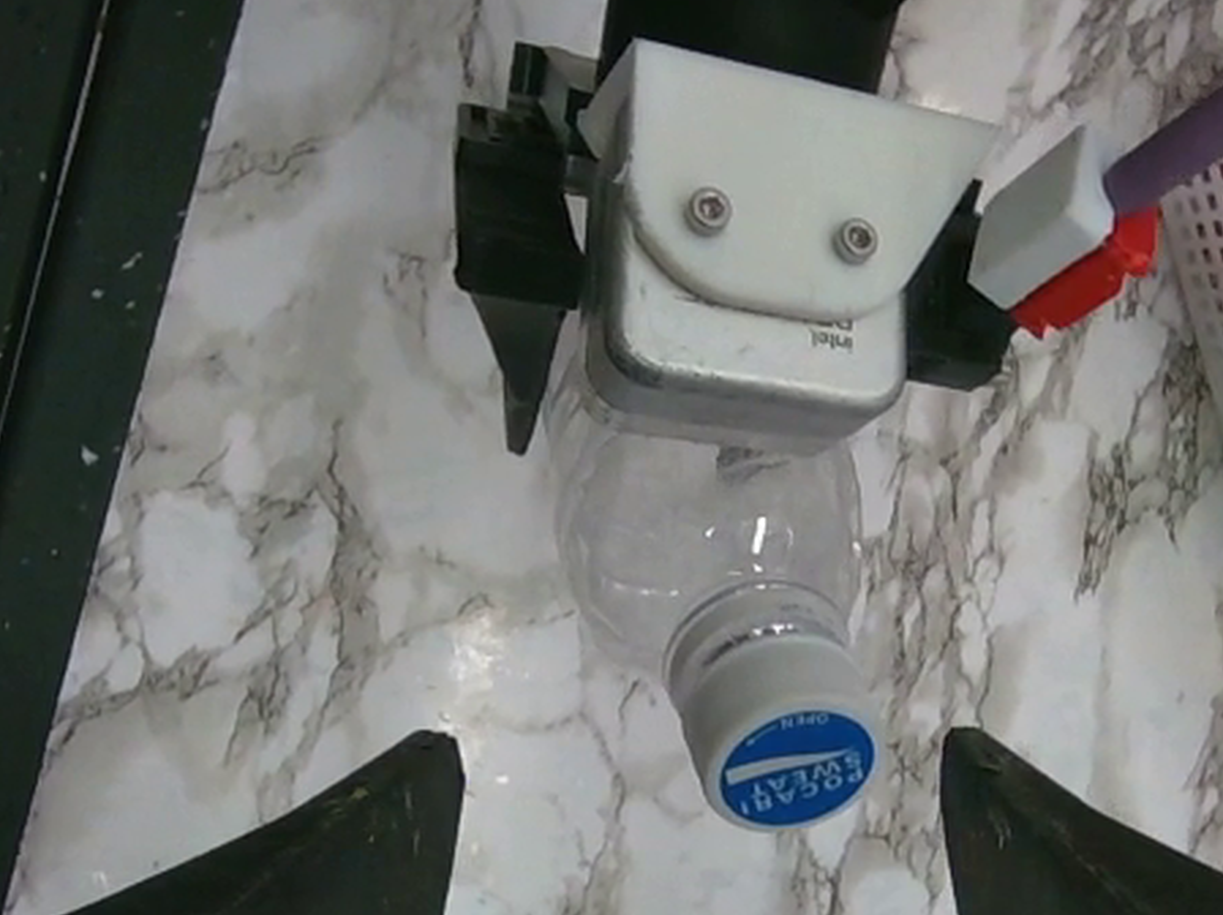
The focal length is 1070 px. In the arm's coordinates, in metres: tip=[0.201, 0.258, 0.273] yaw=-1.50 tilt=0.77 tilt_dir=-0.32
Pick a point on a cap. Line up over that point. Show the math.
Cap: pixel (777, 717)
Where the gripper would land: (660, 724)
Offset right in the picture ≈ 0.013 m
Offset up in the picture ≈ 0.003 m
Picture right, in the arm's axes = (cos(yaw), sin(yaw)) = (cos(-1.50), sin(-1.50)) = (0.071, -0.997)
Picture up, in the arm's axes = (-sin(yaw), cos(yaw)) = (0.997, 0.071)
Move = offset right * picture right + offset up * picture up = 0.013 * (0.071, -0.997) + 0.003 * (0.997, 0.071) = (0.004, -0.013) m
Goal = tip + move = (0.201, 0.258) + (0.004, -0.013) = (0.205, 0.245) m
Length of the move = sqrt(0.004^2 + (-0.013)^2) = 0.014 m
Lined up before the move (within 0.02 m)? 0.014 < 0.02, so yes
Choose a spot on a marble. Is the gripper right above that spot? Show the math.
Marble: pixel (325, 581)
Where the gripper would land: (660, 724)
Offset right in the picture ≈ -0.052 m
Offset up in the picture ≈ -0.006 m (measured parallel to the ground, though from here the point appears above the landing spot)
Picture right, in the arm's axes = (cos(yaw), sin(yaw)) = (cos(-1.50), sin(-1.50)) = (0.071, -0.997)
Picture up, in the arm's axes = (-sin(yaw), cos(yaw)) = (0.997, 0.071)
Move = offset right * picture right + offset up * picture up = -0.052 * (0.071, -0.997) + (-0.006) * (0.997, 0.071) = (-0.010, 0.051) m
Goal = tip + move = (0.201, 0.258) + (-0.010, 0.051) = (0.191, 0.309) m
Length of the move = sqrt((-0.010)^2 + 0.051^2) = 0.052 m
Lined up (within 0.02 m)? 0.052 >= 0.02, so no
